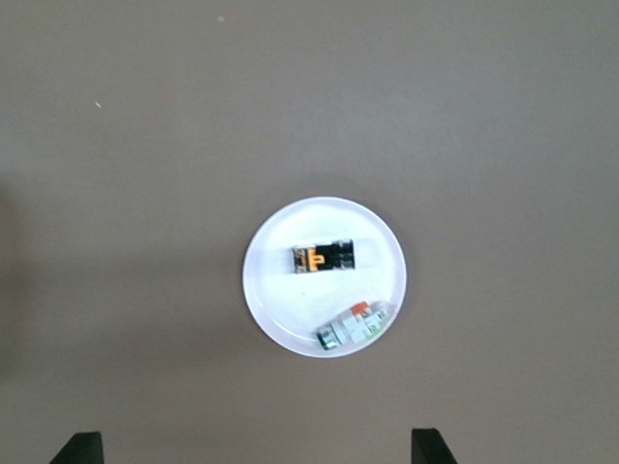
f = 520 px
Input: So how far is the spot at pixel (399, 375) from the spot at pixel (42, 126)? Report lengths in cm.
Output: 50.5 cm
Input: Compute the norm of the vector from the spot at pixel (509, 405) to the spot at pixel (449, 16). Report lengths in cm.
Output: 45.7 cm
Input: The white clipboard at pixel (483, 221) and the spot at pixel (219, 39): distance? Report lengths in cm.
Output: Can't see any white clipboard
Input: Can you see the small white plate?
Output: Yep
